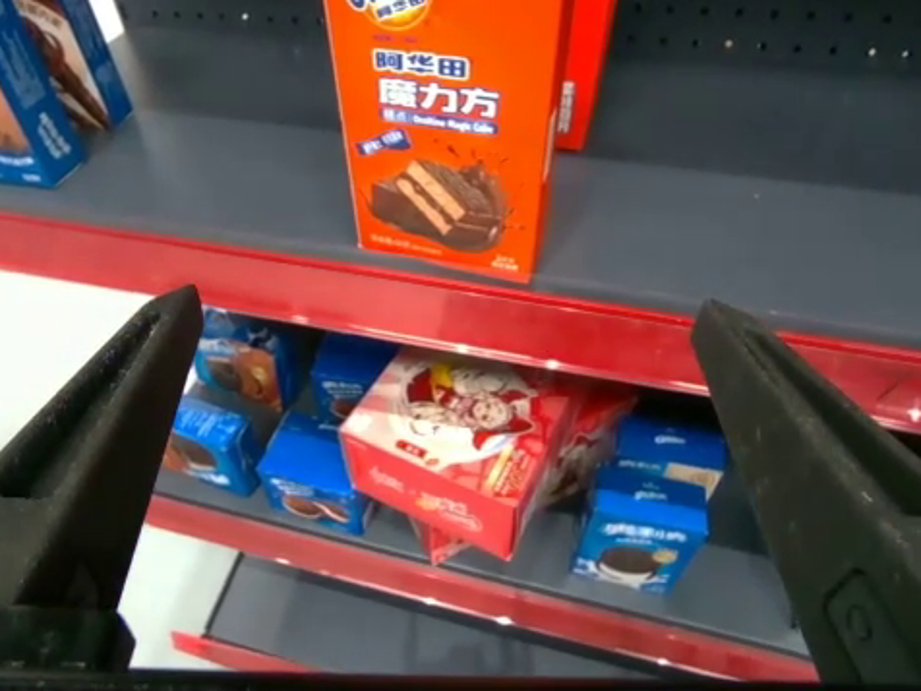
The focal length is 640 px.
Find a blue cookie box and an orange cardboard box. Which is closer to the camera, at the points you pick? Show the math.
Blue cookie box: at (649, 508), depth ≈ 56.3 cm
Orange cardboard box: at (445, 59), depth ≈ 26.0 cm
Compare the depths: 26.0 < 56.3
Closer: orange cardboard box
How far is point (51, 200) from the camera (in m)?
0.432
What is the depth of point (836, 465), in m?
0.087
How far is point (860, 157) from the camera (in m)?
0.407
